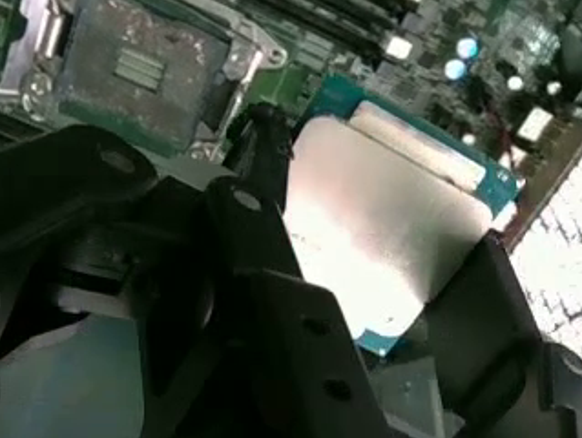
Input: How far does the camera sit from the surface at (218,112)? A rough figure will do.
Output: 12 inches
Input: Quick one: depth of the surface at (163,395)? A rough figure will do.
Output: 4 inches
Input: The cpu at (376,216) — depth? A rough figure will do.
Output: 6 inches
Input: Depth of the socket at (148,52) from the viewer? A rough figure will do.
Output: 12 inches
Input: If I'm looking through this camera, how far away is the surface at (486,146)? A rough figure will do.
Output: 12 inches
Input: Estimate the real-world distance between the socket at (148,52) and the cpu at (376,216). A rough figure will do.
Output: 7 inches
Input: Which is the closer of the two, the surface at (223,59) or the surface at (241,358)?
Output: the surface at (241,358)
